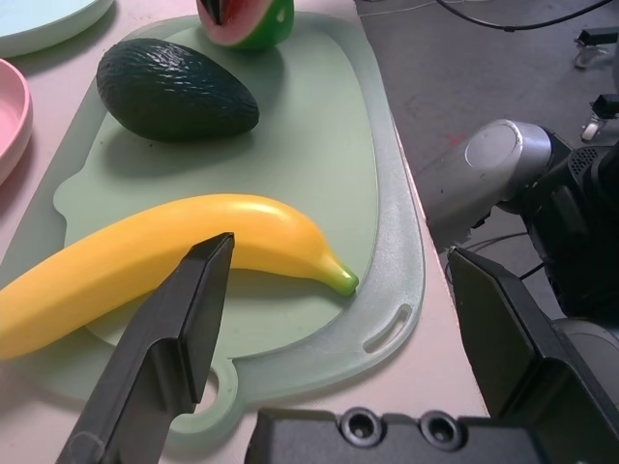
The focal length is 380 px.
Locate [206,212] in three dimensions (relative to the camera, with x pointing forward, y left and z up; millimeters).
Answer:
(174, 46, 10)

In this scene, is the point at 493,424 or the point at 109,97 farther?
the point at 109,97

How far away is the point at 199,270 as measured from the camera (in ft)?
0.326

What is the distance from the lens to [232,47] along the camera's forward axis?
293 millimetres

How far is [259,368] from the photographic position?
6.50 inches

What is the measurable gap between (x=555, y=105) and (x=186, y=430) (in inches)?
66.53

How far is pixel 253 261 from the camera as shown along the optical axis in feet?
0.579

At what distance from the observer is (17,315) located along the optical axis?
0.150 m

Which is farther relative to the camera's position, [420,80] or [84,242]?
[420,80]

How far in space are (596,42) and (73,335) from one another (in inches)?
83.94

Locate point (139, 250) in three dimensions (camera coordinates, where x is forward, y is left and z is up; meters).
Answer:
(0.166, 0.073, -0.007)

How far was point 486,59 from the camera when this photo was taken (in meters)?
1.594

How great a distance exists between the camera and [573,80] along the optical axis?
1487 mm

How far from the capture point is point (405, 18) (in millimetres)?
1818

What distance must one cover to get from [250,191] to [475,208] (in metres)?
0.333

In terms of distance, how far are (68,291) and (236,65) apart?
21.8 cm

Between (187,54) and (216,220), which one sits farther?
(187,54)
